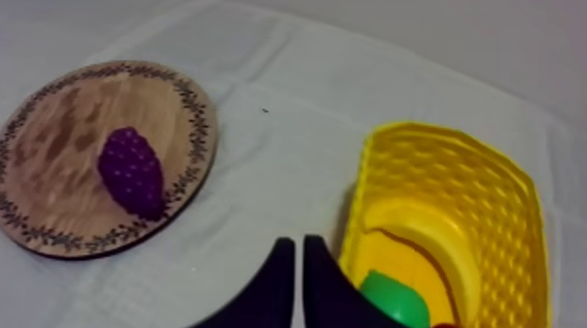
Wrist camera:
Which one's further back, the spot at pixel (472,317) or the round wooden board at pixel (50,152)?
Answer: The round wooden board at pixel (50,152)
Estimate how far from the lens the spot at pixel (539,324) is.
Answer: 9.3 inches
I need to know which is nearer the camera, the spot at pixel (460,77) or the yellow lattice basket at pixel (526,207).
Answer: The yellow lattice basket at pixel (526,207)
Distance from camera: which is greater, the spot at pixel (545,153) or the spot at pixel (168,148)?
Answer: The spot at pixel (545,153)
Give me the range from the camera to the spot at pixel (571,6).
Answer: 17.0 inches
